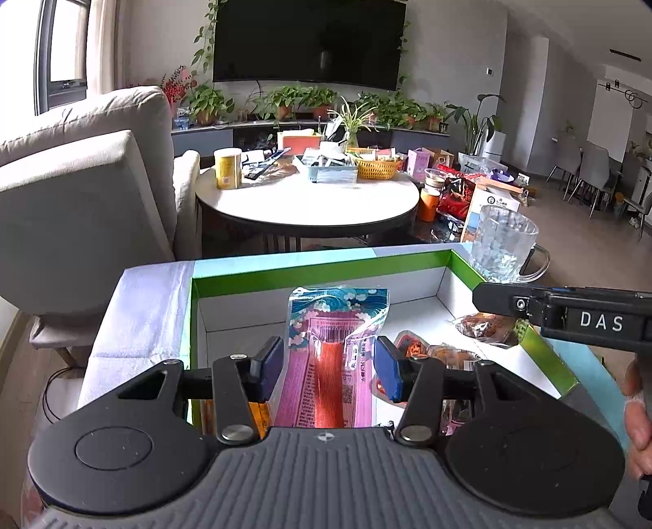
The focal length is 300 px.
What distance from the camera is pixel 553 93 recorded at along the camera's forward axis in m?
2.732

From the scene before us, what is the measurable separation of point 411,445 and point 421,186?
111.2 cm

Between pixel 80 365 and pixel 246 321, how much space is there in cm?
87.0

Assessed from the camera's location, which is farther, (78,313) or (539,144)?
(539,144)

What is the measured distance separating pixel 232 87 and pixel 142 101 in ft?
6.589

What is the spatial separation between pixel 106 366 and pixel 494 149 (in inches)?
135.87

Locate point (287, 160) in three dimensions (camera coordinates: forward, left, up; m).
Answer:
(1.012, 0.134, 0.395)

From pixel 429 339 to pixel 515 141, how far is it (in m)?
4.338

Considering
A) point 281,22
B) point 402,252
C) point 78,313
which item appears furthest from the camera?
point 281,22

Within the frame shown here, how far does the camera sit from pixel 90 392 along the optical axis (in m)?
0.198

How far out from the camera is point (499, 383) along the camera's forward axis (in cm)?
8.0

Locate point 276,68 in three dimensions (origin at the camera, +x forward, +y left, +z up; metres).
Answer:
(1.967, 0.380, 1.586)

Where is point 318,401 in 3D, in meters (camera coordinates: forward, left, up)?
(0.126, 0.003, -0.056)

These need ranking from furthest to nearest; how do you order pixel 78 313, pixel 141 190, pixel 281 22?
pixel 281 22 > pixel 78 313 > pixel 141 190

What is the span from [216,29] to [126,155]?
2.152 meters

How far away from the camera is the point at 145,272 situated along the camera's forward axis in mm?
347

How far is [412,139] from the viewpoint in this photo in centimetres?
246.8

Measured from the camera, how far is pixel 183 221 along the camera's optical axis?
69.7 centimetres

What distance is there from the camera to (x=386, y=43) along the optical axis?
2028 mm

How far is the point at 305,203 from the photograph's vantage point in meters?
0.790

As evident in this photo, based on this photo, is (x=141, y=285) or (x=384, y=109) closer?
(x=141, y=285)

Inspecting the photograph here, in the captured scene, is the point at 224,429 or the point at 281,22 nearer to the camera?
the point at 224,429

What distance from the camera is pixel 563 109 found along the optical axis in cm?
291.5
